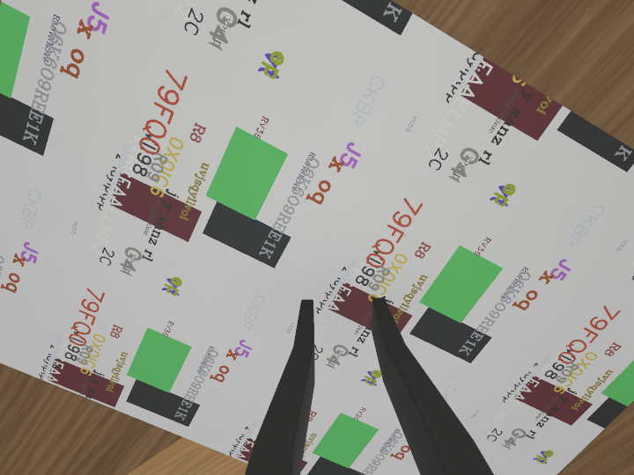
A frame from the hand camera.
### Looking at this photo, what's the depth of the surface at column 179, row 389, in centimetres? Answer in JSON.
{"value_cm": 19.0}

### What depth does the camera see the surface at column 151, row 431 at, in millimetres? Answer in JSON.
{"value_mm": 200}

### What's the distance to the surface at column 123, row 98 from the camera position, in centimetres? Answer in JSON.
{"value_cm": 14.4}

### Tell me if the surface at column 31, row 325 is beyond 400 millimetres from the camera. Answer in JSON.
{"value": false}

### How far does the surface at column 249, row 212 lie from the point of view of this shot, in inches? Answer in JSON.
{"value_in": 6.2}

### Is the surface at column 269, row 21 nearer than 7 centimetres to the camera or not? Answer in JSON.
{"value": false}

